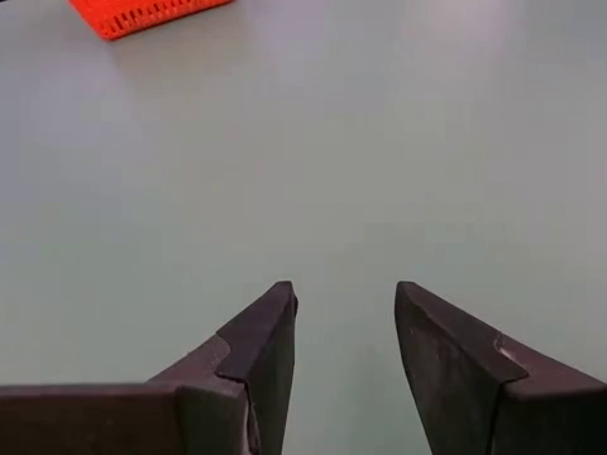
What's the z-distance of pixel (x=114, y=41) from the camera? 357 millimetres
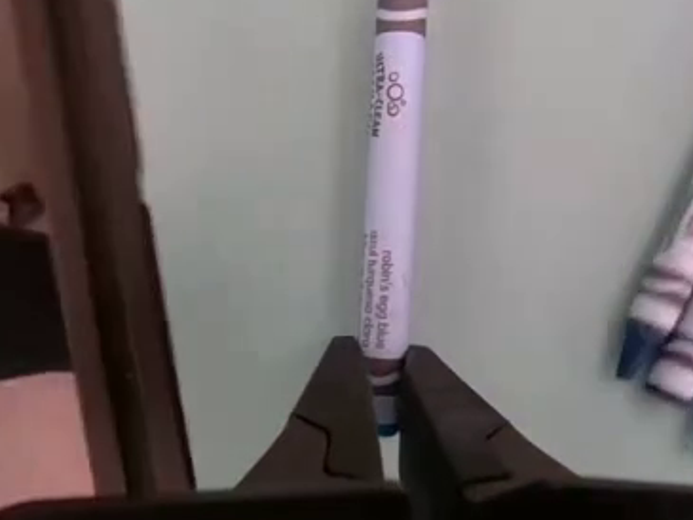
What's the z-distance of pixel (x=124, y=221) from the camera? 110 millimetres
